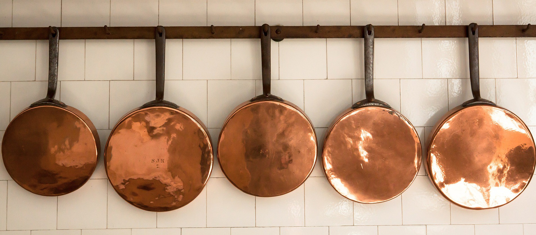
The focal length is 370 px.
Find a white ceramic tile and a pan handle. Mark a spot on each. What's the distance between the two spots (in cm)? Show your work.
White ceramic tile: pixel (84, 207), depth ≈ 107.7 cm
Pan handle: pixel (474, 66), depth ≈ 106.2 cm
Difference in the image plane ≈ 119.9 cm
Depth difference = 107.7 - 106.2 = 1.5 cm
Total distance = √(difference in the image plane² + depth difference²) = √(119.9² + 1.5²) = 119.9 cm
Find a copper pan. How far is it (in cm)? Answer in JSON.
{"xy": [159, 150], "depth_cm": 103.4}
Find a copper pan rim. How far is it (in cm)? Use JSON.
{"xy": [181, 111], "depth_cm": 103.2}
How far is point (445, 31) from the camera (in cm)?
107.8
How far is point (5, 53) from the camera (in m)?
1.091
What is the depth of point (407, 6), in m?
1.112
